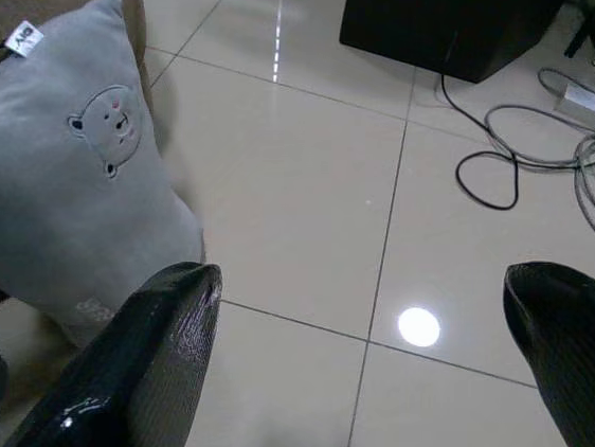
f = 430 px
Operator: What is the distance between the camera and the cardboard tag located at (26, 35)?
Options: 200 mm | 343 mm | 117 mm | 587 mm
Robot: 343 mm
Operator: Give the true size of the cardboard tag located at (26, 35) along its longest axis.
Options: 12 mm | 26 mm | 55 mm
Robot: 26 mm
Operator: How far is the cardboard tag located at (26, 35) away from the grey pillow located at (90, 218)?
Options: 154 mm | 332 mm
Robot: 154 mm
